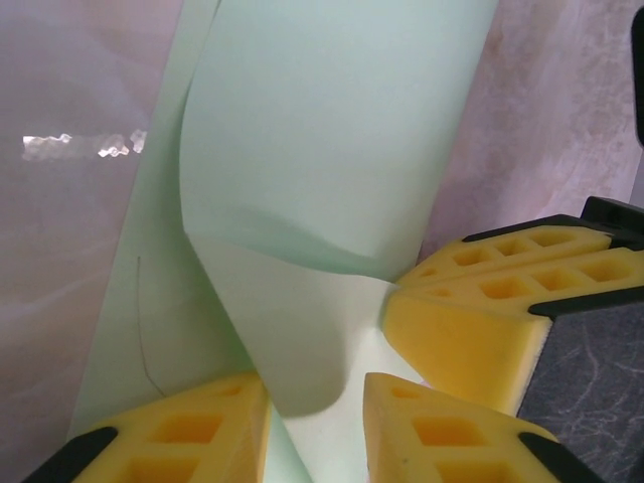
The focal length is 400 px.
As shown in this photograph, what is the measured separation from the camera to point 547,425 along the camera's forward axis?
8.6 cm

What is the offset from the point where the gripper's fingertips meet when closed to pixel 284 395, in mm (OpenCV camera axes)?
(-9, 3, 4)

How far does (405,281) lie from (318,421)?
48mm

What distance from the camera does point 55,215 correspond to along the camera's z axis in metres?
0.06

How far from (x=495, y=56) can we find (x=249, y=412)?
14.6 cm

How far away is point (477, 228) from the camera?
16.9 cm

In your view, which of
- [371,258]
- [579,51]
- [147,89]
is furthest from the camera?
[579,51]

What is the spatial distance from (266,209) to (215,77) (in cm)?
2.8

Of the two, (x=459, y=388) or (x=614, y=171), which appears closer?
(x=459, y=388)

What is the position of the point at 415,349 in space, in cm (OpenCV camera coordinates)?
(2.6, 2.8, 10.5)

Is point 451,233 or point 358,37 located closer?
point 358,37

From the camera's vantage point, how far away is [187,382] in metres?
0.09

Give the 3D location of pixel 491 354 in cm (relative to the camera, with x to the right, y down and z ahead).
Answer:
(3.7, 2.3, 8.3)

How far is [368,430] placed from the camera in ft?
0.28

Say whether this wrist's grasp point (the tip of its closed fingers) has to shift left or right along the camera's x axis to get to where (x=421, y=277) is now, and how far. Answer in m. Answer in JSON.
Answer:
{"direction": "right", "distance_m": 0.032}

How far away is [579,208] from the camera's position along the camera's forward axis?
0.922ft

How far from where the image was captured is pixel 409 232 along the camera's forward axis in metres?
0.13

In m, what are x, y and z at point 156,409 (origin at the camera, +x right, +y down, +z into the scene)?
(-0.028, 0.029, 0.070)

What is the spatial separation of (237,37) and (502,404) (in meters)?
0.09

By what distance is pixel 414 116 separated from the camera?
0.12 metres

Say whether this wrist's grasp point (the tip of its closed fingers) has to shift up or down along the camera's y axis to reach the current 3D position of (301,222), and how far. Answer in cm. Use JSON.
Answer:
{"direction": "up", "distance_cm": 3.9}

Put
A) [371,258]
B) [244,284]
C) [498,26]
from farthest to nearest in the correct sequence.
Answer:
[498,26] → [371,258] → [244,284]

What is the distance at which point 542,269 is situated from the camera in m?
0.10

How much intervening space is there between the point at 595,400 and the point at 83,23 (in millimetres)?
118

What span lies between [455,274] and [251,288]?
0.06 m

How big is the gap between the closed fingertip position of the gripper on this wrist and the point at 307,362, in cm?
0.9

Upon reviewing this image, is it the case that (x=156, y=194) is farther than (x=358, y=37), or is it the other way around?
(x=358, y=37)
